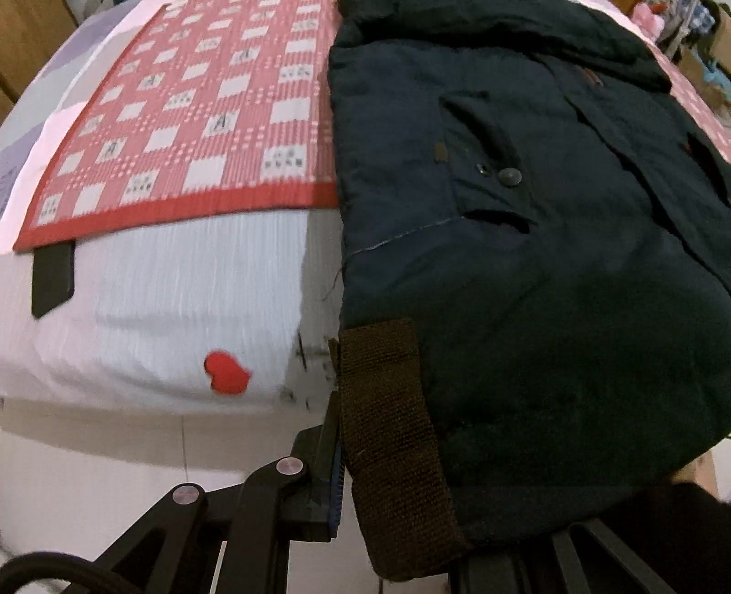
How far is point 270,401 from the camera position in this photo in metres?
0.196

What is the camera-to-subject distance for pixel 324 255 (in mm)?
222

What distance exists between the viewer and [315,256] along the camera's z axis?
8.72 inches

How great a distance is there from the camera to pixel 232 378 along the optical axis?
0.640 ft

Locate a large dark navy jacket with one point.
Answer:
(526, 256)

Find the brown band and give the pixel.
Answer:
(389,434)

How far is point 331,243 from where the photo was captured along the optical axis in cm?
22.5

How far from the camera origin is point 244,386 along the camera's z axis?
7.69 inches
